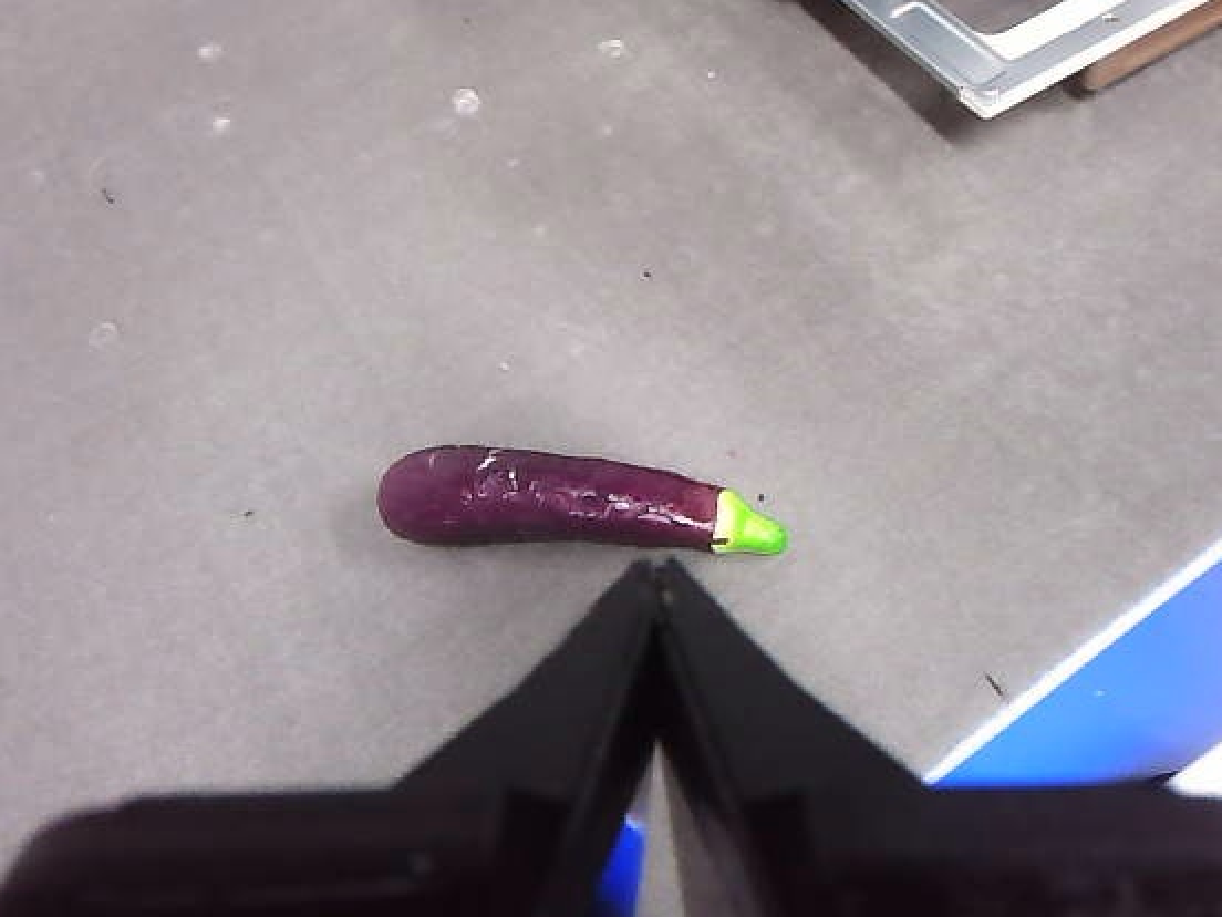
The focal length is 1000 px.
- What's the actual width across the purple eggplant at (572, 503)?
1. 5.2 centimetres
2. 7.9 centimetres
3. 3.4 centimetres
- 3
